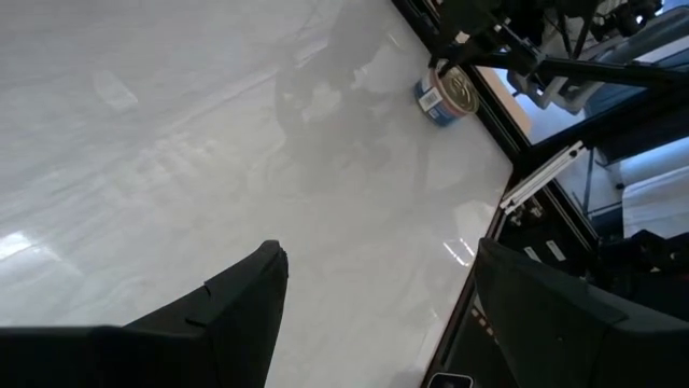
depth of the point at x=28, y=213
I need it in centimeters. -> 19.5
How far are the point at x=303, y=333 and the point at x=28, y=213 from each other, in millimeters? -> 188
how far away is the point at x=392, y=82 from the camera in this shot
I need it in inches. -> 18.0
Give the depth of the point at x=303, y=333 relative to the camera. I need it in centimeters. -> 26.5
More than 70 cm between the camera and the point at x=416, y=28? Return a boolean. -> false
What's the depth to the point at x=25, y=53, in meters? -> 0.223
